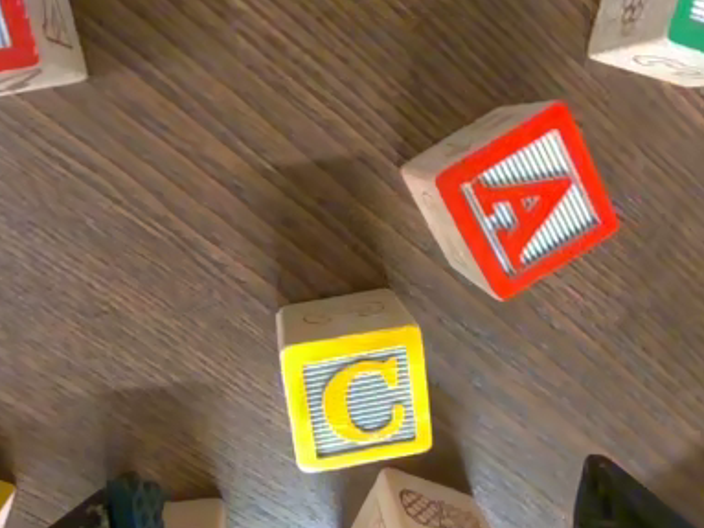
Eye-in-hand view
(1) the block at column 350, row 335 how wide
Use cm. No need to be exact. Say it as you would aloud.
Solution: three centimetres
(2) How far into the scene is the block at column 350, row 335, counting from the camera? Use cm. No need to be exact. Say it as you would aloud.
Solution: twelve centimetres
